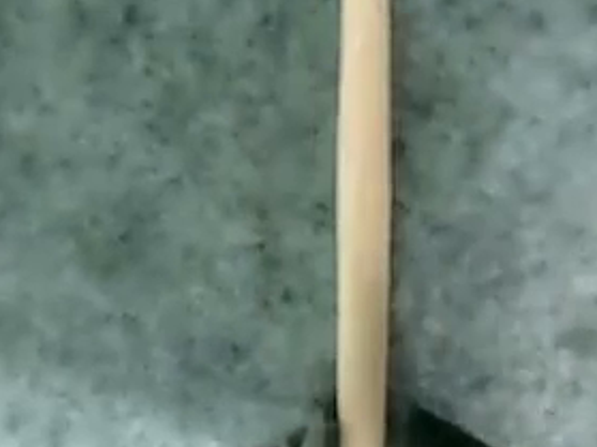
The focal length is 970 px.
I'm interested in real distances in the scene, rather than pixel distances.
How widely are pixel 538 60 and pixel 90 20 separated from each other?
5.4 centimetres

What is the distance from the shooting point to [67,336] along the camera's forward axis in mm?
133

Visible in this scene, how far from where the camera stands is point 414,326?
0.402ft

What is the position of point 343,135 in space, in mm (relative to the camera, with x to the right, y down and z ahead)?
(5, -11, 119)

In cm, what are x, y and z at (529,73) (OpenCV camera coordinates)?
(2.6, -1.7, 11.0)

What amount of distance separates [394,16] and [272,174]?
2.6cm

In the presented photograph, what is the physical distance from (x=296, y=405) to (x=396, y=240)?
3.0cm

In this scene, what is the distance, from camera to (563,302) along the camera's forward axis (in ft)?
0.367

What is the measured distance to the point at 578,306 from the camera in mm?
111

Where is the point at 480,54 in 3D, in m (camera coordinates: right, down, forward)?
(0.021, -0.019, 0.112)

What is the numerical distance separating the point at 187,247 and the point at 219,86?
21mm

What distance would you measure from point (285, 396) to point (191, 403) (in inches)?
0.50

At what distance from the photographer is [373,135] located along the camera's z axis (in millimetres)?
118

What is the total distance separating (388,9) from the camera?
0.114 meters

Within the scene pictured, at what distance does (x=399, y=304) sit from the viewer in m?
0.123

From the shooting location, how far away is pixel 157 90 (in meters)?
0.124

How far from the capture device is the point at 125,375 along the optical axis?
0.440 ft
